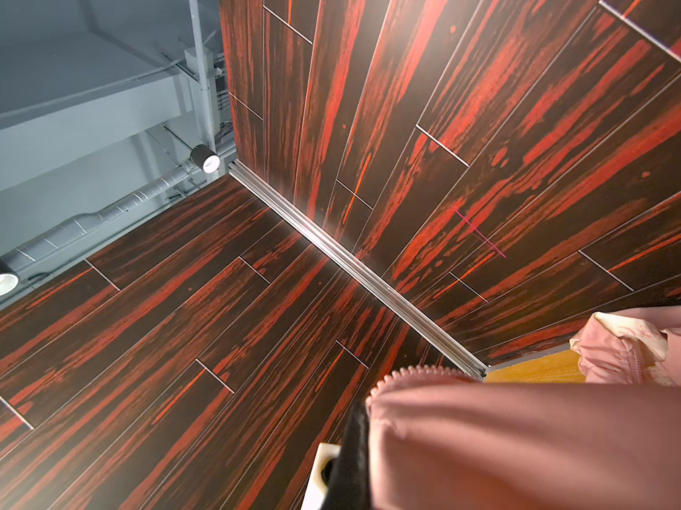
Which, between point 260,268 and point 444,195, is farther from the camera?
point 260,268

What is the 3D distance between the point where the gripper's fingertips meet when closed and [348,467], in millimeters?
29

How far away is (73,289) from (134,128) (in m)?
1.99

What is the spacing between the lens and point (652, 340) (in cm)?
33.4

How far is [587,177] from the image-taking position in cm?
37.2

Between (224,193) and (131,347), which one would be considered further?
(224,193)

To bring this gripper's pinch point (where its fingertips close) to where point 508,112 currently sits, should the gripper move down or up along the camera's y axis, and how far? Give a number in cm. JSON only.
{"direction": "up", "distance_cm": 24.0}

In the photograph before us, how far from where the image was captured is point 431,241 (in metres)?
0.62

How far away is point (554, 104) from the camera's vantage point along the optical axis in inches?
13.68

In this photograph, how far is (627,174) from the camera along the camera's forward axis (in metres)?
0.34

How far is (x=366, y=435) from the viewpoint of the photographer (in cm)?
7.5

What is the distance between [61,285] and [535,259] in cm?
96.3

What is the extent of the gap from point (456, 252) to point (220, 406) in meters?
0.59

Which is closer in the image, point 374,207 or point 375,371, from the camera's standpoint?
point 374,207

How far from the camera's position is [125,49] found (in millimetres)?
2168

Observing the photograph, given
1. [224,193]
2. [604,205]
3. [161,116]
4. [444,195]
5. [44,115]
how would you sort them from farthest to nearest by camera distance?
[161,116]
[44,115]
[224,193]
[444,195]
[604,205]

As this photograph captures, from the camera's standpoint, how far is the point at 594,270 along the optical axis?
17.54 inches

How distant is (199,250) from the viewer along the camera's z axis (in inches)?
30.74

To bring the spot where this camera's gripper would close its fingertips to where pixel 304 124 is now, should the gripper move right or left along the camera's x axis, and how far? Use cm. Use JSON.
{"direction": "left", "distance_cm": 8.5}

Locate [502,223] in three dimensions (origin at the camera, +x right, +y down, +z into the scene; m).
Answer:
(0.295, -0.053, 0.491)

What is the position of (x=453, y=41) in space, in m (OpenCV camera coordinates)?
(0.155, -0.275, 0.376)

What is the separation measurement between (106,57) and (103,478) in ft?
8.22

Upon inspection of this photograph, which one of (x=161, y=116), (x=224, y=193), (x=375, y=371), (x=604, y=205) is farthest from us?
(x=161, y=116)

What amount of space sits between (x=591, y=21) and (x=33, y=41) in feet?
9.47

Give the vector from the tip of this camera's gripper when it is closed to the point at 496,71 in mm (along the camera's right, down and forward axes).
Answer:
(203, -282, 271)

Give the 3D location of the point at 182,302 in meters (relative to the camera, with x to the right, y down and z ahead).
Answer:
(-0.366, 0.104, 0.712)

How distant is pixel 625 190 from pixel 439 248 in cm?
32.1
